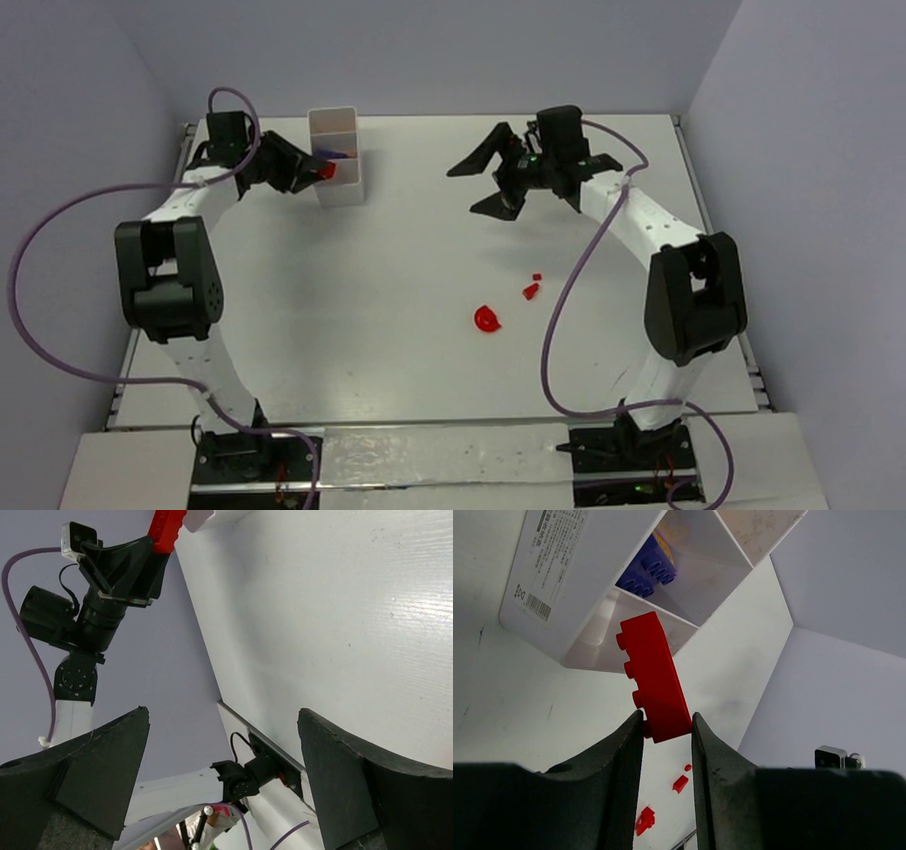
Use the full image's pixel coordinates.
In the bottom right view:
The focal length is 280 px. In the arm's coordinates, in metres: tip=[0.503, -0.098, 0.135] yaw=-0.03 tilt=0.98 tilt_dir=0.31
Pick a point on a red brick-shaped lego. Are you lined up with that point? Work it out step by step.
Red brick-shaped lego: at (655, 676)
Going straight down, the gripper lands at: (539, 650)
Error right in the picture ~ -0.004 m
Error up in the picture ~ 0.024 m (measured in the arm's xy plane; from this camera angle, the point appears below the landing spot)
Picture right, in the arm's axes = (cos(yaw), sin(yaw)) = (cos(-0.03), sin(-0.03)) = (1.000, -0.030)
Picture up, in the arm's axes = (-sin(yaw), cos(yaw)) = (0.030, 1.000)
Move = error right * picture right + error up * picture up = -0.004 * (1.000, -0.030) + 0.024 * (0.030, 1.000) = (-0.003, 0.024) m
New position = tip + move = (0.503, -0.098) + (-0.003, 0.024) = (0.500, -0.074) m
Distance to move = sqrt((-0.003)**2 + 0.024**2) = 0.024 m
Lined up (within 0.02 m)? 0.024 >= 0.02, so no
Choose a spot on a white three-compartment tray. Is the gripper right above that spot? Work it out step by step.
White three-compartment tray: at (559, 587)
Going straight down, the gripper lands at: (539, 650)
Error right in the picture ~ -0.007 m (measured in the arm's xy plane; from this camera angle, the point appears right of the landing spot)
Error up in the picture ~ 0.058 m
Picture right, in the arm's axes = (cos(yaw), sin(yaw)) = (cos(-0.03), sin(-0.03)) = (1.000, -0.030)
Picture up, in the arm's axes = (-sin(yaw), cos(yaw)) = (0.030, 1.000)
Move = error right * picture right + error up * picture up = -0.007 * (1.000, -0.030) + 0.058 * (0.030, 1.000) = (-0.005, 0.058) m
New position = tip + move = (0.503, -0.098) + (-0.005, 0.058) = (0.498, -0.040) m
Distance to move = sqrt((-0.005)**2 + 0.058**2) = 0.058 m
Lined up (within 0.02 m)? 0.058 >= 0.02, so no
